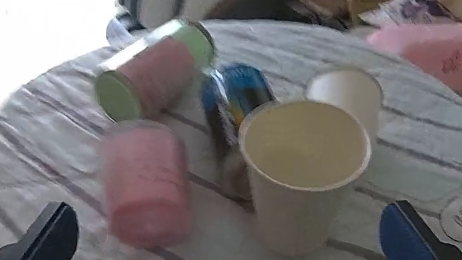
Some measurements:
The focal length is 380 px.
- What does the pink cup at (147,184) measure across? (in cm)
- 5.4 cm
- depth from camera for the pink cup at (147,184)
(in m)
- 0.223 m
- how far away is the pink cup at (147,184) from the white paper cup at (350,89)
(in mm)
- 177 mm
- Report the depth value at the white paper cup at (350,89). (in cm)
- 30.0 cm
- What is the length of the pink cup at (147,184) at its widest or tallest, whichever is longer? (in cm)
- 8.7 cm
